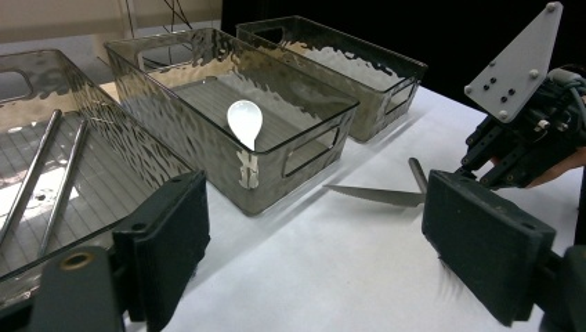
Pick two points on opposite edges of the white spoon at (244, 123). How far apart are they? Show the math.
Actual span ≈ 4.2 cm
Edge pixels: (227, 118), (260, 128)
Span in the image = √((260 − 227)² + (128 − 118)²) = 34 px
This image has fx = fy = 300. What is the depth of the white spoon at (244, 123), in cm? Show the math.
Distance = focal length × actual span / span in the image = 300 × 4.2 / 34 = 37.1 cm
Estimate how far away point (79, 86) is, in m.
0.31
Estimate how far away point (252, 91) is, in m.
0.43
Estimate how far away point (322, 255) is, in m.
0.26
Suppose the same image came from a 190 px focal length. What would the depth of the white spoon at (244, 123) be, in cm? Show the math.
Distance = focal length × actual span / span in the image = 190 × 4.2 / 34 = 23.5 cm
